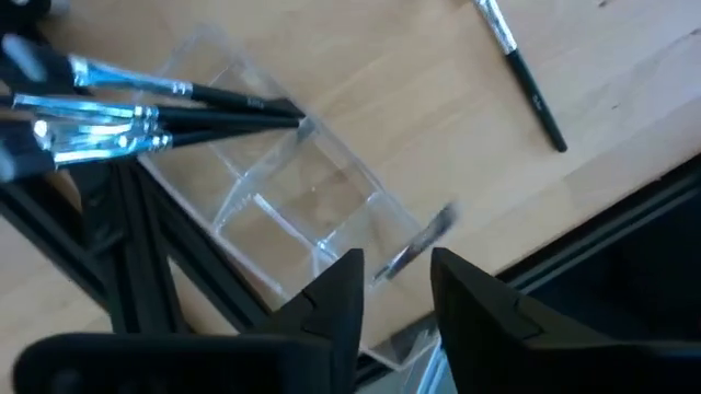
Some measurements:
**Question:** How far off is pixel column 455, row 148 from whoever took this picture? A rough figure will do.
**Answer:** 23 centimetres.

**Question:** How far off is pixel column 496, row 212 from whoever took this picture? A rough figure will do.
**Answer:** 25 centimetres.

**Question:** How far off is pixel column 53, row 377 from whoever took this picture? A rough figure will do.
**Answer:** 4 centimetres.

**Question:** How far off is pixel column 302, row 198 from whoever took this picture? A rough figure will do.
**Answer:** 23 centimetres.

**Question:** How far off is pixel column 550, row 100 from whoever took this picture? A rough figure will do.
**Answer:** 23 centimetres.

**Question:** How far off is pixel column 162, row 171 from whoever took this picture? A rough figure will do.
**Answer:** 21 centimetres.

